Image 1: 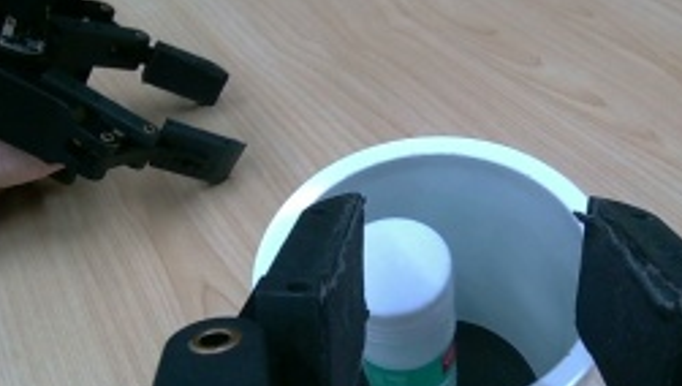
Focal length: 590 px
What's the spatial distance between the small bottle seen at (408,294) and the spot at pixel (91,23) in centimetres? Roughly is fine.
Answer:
Approximately 26 centimeters
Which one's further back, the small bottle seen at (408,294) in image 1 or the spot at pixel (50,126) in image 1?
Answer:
The spot at pixel (50,126) in image 1
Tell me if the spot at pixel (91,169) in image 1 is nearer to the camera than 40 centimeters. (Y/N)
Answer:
Y
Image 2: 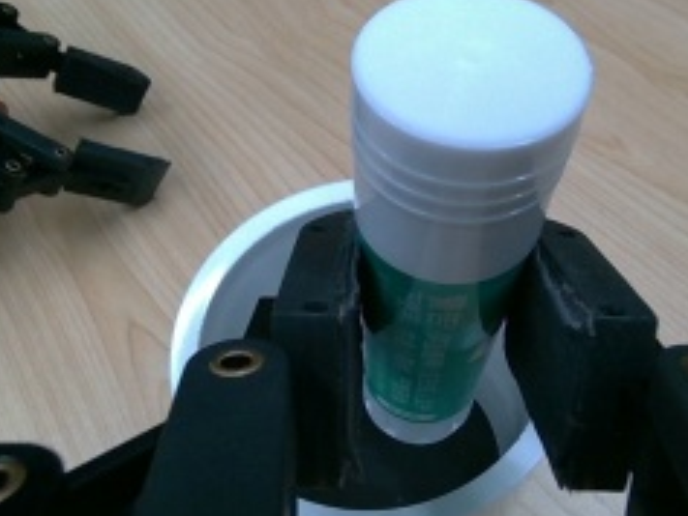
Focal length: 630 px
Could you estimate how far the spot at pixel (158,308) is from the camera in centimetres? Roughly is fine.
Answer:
Approximately 26 centimeters
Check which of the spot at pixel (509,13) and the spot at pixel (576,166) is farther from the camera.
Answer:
The spot at pixel (576,166)
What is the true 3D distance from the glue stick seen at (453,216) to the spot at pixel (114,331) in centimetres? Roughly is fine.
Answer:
Approximately 21 centimeters
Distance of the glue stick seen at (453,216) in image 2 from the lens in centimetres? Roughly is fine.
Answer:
Approximately 7 centimeters
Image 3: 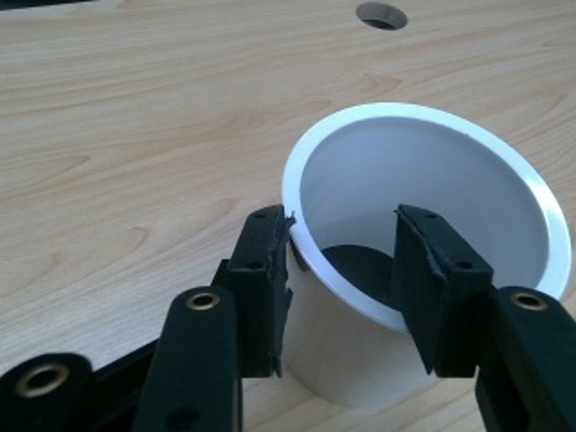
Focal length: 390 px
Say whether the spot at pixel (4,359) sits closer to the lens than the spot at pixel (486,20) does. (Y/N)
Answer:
Y
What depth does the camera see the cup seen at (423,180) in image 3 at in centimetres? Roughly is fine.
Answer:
Approximately 16 centimeters
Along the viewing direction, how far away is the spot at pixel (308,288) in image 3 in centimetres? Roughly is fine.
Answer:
Approximately 10 centimeters
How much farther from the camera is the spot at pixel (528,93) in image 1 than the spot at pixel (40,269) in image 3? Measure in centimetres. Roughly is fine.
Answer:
13 centimeters
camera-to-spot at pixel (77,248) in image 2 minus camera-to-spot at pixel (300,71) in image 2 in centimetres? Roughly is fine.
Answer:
Approximately -6 centimeters
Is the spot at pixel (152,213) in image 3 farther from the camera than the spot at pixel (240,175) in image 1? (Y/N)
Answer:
N
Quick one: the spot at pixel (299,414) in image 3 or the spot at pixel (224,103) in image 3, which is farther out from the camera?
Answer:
The spot at pixel (224,103) in image 3
